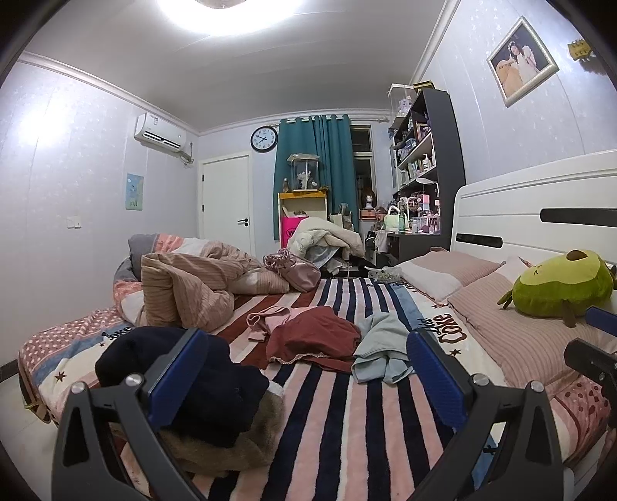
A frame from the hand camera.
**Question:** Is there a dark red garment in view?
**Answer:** Yep.

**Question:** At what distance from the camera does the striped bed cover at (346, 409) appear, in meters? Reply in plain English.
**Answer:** I'd say 0.38 m.

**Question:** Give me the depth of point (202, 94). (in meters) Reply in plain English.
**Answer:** 2.15 m, roughly.

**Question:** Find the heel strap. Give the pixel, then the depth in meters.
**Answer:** I don't see any heel strap in this image.

